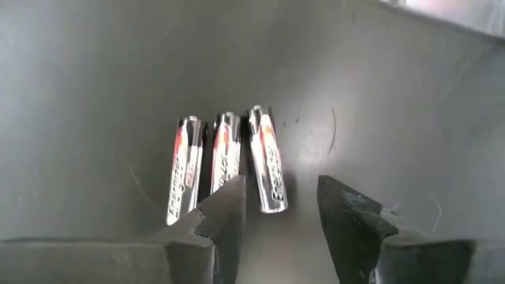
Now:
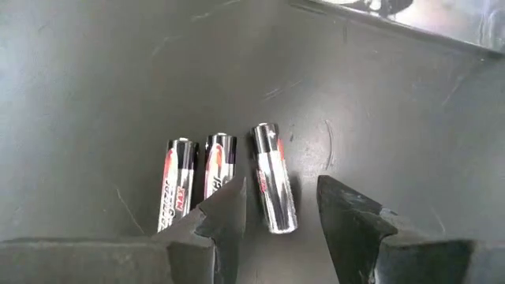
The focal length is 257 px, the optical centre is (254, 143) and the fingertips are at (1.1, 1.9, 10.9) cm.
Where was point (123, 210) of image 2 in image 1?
[136, 185]
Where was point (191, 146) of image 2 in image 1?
[200, 125]
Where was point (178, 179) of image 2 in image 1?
[188, 156]
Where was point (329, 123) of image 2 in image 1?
[333, 106]
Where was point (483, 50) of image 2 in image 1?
[491, 36]
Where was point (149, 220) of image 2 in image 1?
[161, 195]
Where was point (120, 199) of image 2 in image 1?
[132, 176]
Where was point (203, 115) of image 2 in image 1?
[212, 92]
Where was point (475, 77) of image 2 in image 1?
[480, 66]
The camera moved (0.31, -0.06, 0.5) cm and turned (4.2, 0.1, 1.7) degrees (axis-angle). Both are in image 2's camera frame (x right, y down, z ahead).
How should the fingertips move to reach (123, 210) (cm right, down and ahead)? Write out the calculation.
In image 1: (136, 185)
Lens distortion: small, but there's too little parallax to triangulate reliably
Depth by eye ~ 12.6 cm
Right of the camera = (x - centre x) * depth / focal length = (123 - 254) * 12.6 / 257 = -6.4 cm
Down from the camera = (y - centre y) * depth / focal length = (210 - 143) * 12.6 / 257 = 3.3 cm
From the fingertips = (right, down, depth) - fingertips = (-6.4, 3.3, 12.6) - (1.1, 1.9, 10.9) = (-7.5, 1.4, 1.7) cm
Would the fingertips close on that exact spot? no
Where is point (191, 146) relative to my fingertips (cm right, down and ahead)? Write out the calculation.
In image 1: (200, 125)
Lens distortion: small
With the camera's turn undone = (200, 125) rotated by (-4.2, -0.1, -1.7) degrees = (199, 145)
Shift in x = 199 - 191 = 8 px, too small to triangulate
Depth by eye ~ 12.0 cm
Right of the camera = (x - centre x) * depth / focal length = (191 - 254) * 12.0 / 257 = -2.9 cm
Down from the camera = (y - centre y) * depth / focal length = (146 - 143) * 12.0 / 257 = 0.1 cm
From the fingertips = (right, down, depth) - fingertips = (-2.9, 0.1, 12.0) - (1.1, 1.9, 10.9) = (-4.0, -1.8, 1.1) cm
Would the fingertips close on that exact spot? no
